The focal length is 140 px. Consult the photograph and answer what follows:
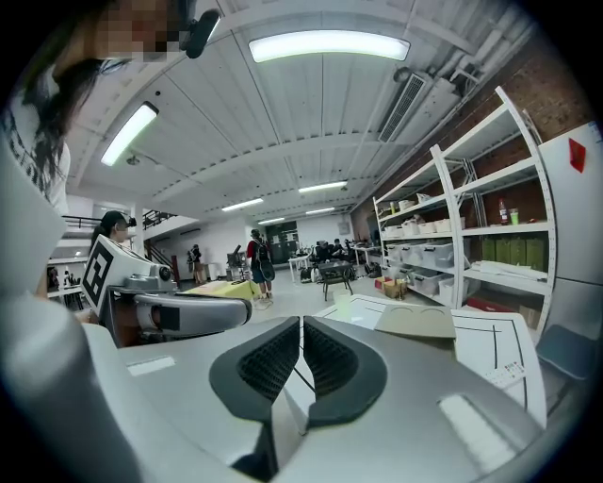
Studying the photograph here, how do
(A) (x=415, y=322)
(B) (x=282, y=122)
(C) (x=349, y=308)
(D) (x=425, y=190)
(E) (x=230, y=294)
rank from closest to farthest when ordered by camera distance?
1. (A) (x=415, y=322)
2. (C) (x=349, y=308)
3. (E) (x=230, y=294)
4. (B) (x=282, y=122)
5. (D) (x=425, y=190)

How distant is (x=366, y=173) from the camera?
144.74 inches

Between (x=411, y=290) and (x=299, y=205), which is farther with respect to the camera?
(x=299, y=205)

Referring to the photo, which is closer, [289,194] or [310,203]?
[289,194]

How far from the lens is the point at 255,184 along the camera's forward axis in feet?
11.305

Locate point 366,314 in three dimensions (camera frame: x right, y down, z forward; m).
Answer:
(0.294, 0.309, 0.560)

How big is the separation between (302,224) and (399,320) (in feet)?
16.622

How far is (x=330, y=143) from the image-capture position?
83.51 inches

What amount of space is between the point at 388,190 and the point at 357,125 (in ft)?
7.068

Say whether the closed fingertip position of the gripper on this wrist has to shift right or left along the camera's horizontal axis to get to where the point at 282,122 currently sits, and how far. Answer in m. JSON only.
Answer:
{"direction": "left", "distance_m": 0.258}

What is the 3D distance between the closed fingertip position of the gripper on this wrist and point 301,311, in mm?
2602

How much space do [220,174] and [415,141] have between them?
3572 mm

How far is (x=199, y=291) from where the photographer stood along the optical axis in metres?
1.391

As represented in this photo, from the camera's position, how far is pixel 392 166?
2.773 m

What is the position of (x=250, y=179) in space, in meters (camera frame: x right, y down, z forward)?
(-1.212, -1.567, 3.150)

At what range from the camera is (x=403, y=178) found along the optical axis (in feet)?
8.607

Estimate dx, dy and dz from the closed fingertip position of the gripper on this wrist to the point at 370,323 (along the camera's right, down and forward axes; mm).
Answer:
(285, 257, 382)

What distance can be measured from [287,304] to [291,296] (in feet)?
1.352

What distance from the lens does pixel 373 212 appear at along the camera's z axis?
3.850 m

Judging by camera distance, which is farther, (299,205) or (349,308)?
(299,205)

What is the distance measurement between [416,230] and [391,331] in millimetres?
2222

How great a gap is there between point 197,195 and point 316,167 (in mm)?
3133

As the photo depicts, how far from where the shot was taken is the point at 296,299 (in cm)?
303.5

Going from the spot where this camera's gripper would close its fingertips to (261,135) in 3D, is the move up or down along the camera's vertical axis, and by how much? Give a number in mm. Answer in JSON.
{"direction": "up", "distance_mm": 1772}

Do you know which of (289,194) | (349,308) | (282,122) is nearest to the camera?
(349,308)

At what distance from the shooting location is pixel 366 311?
1.917 feet

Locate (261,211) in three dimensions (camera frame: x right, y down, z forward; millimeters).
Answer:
(-1505, -1271, 5305)
